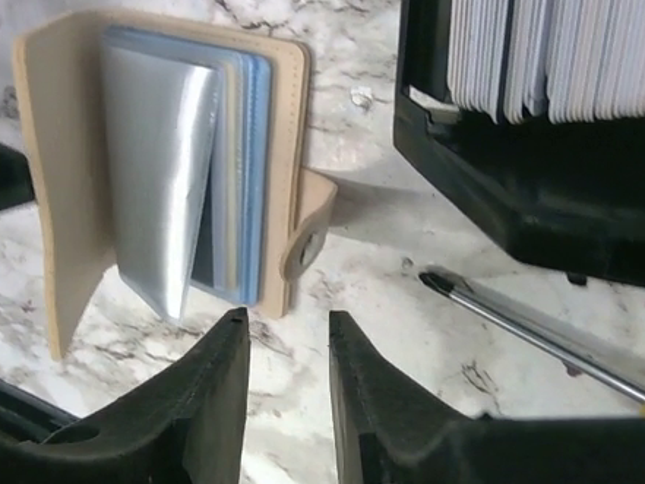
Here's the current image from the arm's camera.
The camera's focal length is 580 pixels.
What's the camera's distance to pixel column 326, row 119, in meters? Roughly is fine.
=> 0.19 meters.
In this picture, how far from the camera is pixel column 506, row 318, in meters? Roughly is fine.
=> 0.18 meters.
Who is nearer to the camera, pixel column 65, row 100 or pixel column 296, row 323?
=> Pixel column 65, row 100.
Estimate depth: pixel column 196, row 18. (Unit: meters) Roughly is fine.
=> 0.19 meters.
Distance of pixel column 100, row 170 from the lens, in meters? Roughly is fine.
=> 0.21 meters.
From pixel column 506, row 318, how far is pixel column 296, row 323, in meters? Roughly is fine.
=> 0.09 meters.
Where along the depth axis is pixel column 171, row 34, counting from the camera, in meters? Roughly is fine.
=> 0.20 meters.
